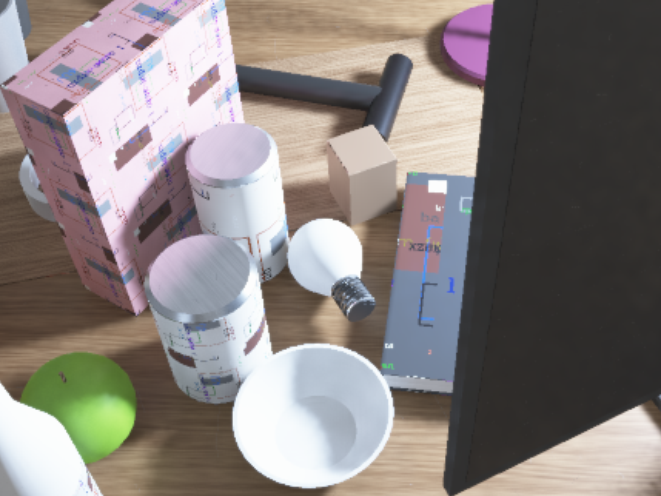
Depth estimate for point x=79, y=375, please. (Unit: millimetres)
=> 604 millimeters
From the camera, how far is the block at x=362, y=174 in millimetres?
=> 721 millimeters
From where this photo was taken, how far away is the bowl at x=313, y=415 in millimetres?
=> 649 millimeters
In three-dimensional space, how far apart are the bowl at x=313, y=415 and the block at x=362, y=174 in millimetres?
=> 195 millimeters
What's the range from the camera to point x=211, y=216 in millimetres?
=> 666 millimeters
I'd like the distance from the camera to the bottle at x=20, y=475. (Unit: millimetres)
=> 465 millimeters
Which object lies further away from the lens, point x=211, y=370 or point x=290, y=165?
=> point x=290, y=165
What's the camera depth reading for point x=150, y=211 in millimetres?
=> 670 millimeters
